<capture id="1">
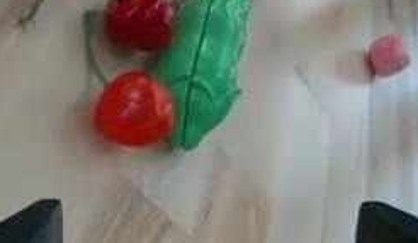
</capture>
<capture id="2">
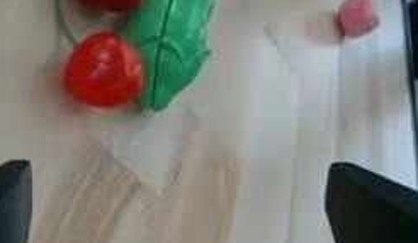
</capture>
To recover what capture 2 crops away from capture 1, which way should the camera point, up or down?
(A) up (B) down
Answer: (A) up
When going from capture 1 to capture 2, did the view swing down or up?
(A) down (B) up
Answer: (A) down
